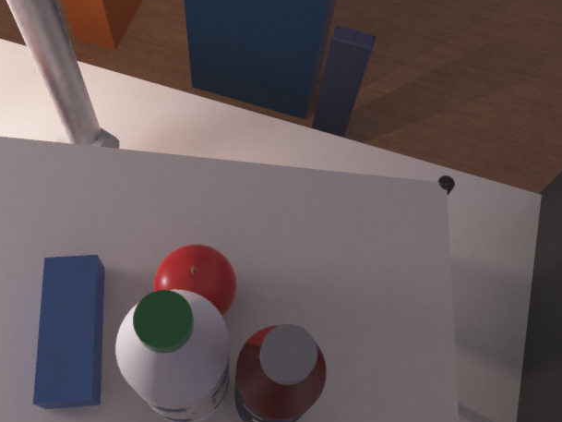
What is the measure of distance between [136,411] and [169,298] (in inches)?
7.75

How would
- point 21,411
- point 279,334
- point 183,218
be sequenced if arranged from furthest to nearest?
point 183,218 > point 21,411 > point 279,334

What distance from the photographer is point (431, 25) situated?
2642mm

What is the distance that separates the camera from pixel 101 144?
3.552 feet

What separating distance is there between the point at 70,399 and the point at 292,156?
0.96 meters

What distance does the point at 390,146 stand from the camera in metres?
2.35

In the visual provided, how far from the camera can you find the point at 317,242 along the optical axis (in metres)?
0.53

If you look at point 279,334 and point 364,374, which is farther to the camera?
point 364,374

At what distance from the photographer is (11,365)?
1.507ft

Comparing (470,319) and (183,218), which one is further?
(470,319)

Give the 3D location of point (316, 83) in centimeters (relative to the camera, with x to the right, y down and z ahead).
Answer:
(15.0, -53.2, 245.5)

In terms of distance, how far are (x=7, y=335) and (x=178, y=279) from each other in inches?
6.10

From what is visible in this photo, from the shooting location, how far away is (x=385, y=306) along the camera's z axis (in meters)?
0.51

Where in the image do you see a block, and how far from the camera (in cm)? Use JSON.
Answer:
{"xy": [70, 332], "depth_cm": 44.2}

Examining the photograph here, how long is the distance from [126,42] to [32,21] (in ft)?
5.80

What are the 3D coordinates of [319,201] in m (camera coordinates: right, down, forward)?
(0.036, -0.009, 0.543)

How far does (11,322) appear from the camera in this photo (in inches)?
18.64

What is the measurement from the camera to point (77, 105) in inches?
38.27

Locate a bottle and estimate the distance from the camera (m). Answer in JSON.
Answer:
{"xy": [176, 355], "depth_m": 0.310}
